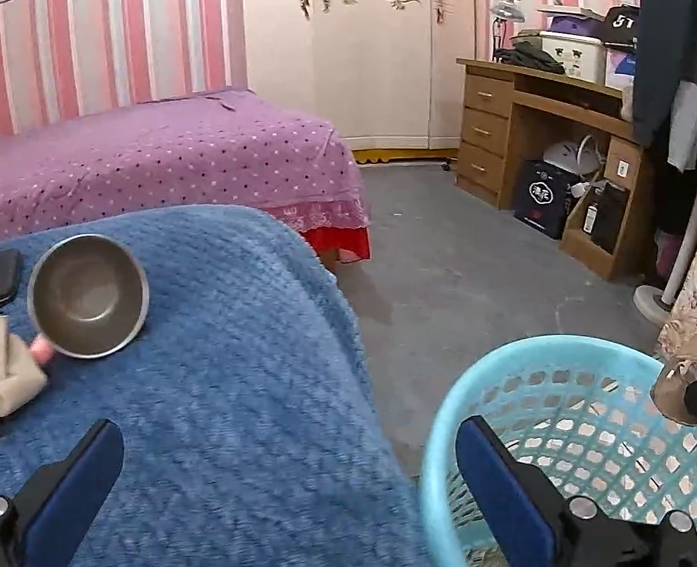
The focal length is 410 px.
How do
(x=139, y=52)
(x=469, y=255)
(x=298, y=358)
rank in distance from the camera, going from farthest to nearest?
1. (x=139, y=52)
2. (x=469, y=255)
3. (x=298, y=358)

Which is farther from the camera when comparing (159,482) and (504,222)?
(504,222)

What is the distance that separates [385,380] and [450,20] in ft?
8.06

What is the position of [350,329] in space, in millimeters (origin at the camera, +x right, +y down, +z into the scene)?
(3, 45, 400)

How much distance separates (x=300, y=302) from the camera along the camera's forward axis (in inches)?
12.16

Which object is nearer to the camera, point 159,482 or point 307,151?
point 159,482

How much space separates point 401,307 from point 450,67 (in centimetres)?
203.5

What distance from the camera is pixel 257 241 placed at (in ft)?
1.20

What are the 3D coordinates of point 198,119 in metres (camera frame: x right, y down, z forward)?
(-0.446, -0.515, 1.130)

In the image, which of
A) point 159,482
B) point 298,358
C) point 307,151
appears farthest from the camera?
point 307,151

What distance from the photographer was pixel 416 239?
158.9cm

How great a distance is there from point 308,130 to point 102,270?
0.82 meters

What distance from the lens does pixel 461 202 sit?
2.00 m

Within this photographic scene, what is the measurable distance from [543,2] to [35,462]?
9.028ft

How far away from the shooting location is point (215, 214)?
1.301ft

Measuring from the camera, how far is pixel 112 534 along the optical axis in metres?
0.13

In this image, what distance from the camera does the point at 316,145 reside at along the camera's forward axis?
959 mm

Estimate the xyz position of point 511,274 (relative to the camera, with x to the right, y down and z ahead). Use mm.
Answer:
(587, -39, 1387)

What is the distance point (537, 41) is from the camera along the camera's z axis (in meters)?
1.72

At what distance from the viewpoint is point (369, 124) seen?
2.42 metres

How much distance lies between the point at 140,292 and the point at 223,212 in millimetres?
188

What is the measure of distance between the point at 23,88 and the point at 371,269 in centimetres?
260.7

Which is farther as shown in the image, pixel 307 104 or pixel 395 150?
pixel 395 150
